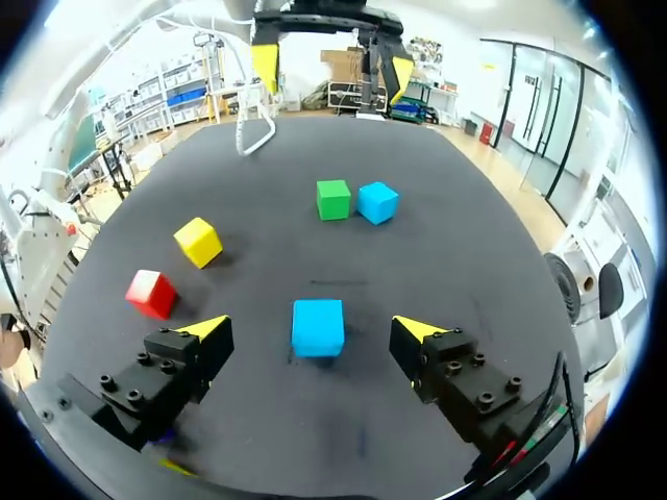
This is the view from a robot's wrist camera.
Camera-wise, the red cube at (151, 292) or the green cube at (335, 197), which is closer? red cube
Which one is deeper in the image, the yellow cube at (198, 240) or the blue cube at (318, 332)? yellow cube
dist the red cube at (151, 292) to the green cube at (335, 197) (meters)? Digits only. 0.186
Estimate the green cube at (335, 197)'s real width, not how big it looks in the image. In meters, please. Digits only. 0.032
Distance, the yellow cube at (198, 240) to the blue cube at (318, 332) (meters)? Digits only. 0.126
